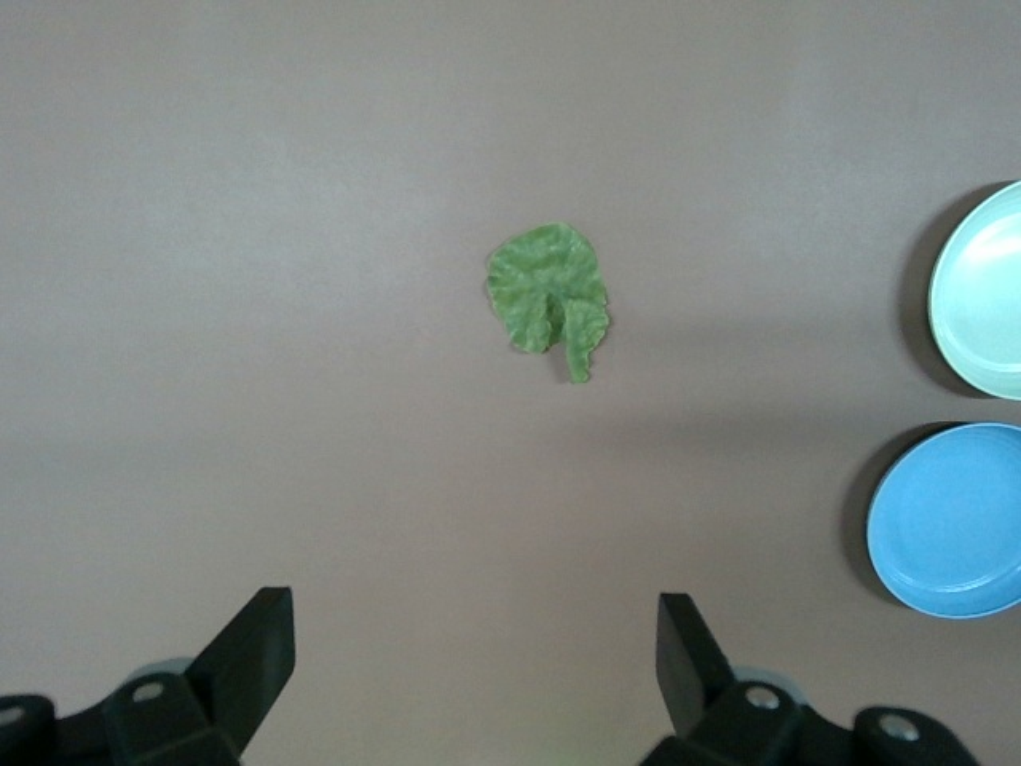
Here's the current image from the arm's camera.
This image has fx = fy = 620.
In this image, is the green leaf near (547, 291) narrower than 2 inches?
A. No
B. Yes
A
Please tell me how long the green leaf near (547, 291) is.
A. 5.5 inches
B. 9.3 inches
A
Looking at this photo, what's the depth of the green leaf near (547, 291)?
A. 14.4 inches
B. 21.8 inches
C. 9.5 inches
B
